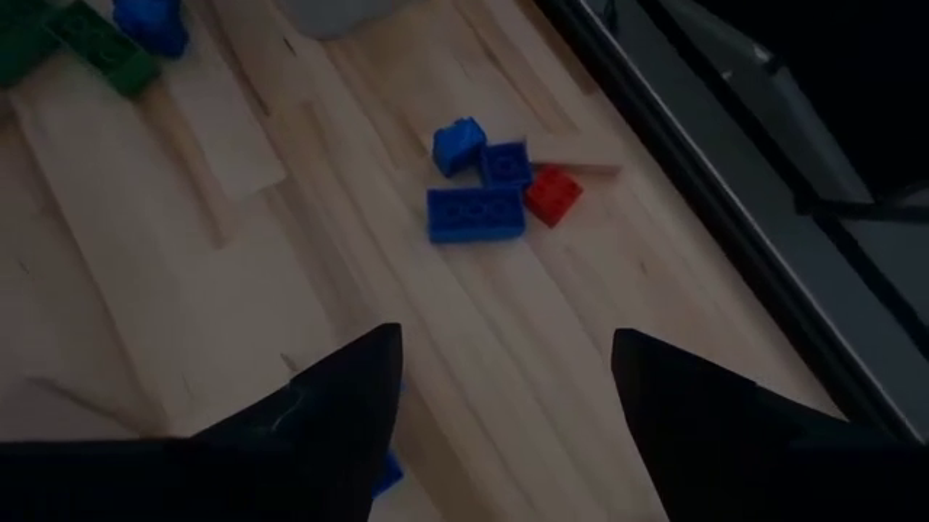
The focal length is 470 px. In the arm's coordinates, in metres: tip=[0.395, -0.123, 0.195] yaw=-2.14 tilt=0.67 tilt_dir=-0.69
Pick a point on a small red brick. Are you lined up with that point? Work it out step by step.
Small red brick: at (553, 195)
Where the gripper would land, going straight down: (455, 387)
Error right in the image ≈ 0.067 m
Error up in the image ≈ 0.131 m
Image right, in the arm's axes = (cos(yaw), sin(yaw)) = (cos(-2.14), sin(-2.14)) = (-0.539, -0.842)
Image up, in the arm's axes = (-sin(yaw), cos(yaw)) = (0.842, -0.539)
Move = error right * image right + error up * image up = 0.067 * (-0.539, -0.842) + 0.131 * (0.842, -0.539) = (0.074, -0.127) m
New position = tip + move = (0.395, -0.123) + (0.074, -0.127) = (0.469, -0.250) m
Distance to move = sqrt(0.074^2 + (-0.127)^2) = 0.147 m
Lined up (within 0.02 m)? 0.147 >= 0.02, so no
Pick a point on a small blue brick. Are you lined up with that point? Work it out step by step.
Small blue brick: at (475, 215)
Where the gripper would land, going straight down: (455, 387)
Error right in the image ≈ 0.011 m
Error up in the image ≈ 0.111 m
Image right, in the arm's axes = (cos(yaw), sin(yaw)) = (cos(-2.14), sin(-2.14)) = (-0.539, -0.842)
Image up, in the arm's axes = (-sin(yaw), cos(yaw)) = (0.842, -0.539)
Move = error right * image right + error up * image up = 0.011 * (-0.539, -0.842) + 0.111 * (0.842, -0.539) = (0.088, -0.069) m
New position = tip + move = (0.395, -0.123) + (0.088, -0.069) = (0.483, -0.192) m
Distance to move = sqrt(0.088^2 + (-0.069)^2) = 0.112 m
Lined up (within 0.02 m)? 0.112 >= 0.02, so no
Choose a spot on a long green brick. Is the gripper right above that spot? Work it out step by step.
Long green brick: at (89, 35)
Where the gripper would land, going straight down: (455, 387)
Error right in the image ≈ -0.252 m
Error up in the image ≈ 0.227 m
Image right, in the arm's axes = (cos(yaw), sin(yaw)) = (cos(-2.14), sin(-2.14)) = (-0.539, -0.842)
Image up, in the arm's axes = (-sin(yaw), cos(yaw)) = (0.842, -0.539)
Move = error right * image right + error up * image up = -0.252 * (-0.539, -0.842) + 0.227 * (0.842, -0.539) = (0.327, 0.090) m
New position = tip + move = (0.395, -0.123) + (0.327, 0.090) = (0.722, -0.033) m
Distance to move = sqrt(0.327^2 + 0.090^2) = 0.339 m
Lined up (within 0.02 m)? 0.339 >= 0.02, so no
